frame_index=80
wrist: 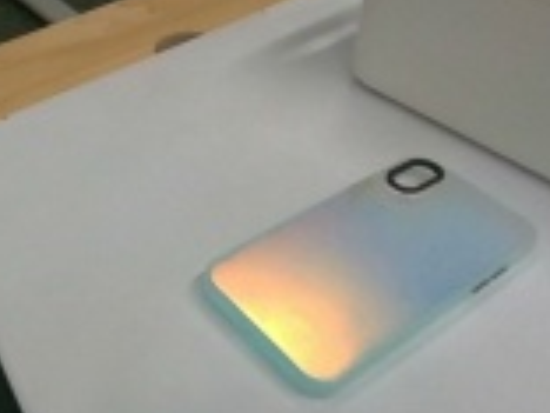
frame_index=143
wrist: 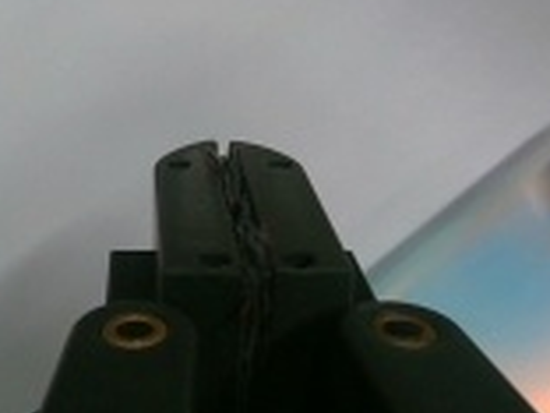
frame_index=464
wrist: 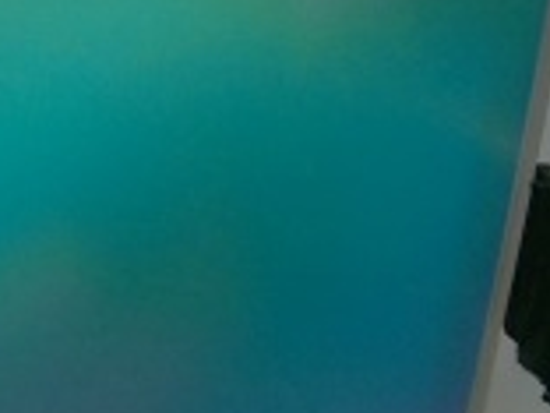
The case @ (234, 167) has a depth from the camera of 9.2cm.
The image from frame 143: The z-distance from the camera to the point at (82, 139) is 13.7cm.
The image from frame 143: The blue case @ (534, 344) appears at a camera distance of 13.7cm.
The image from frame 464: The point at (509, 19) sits 9.1cm from the camera.
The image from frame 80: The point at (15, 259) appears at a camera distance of 32.0cm.
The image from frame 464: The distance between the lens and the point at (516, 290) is 10.2cm.
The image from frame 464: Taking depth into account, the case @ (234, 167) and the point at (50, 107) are 2.3cm apart.
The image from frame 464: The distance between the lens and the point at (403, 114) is 9.3cm.
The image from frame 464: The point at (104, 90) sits 8.6cm from the camera.
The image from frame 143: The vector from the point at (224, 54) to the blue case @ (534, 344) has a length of 7.6cm.
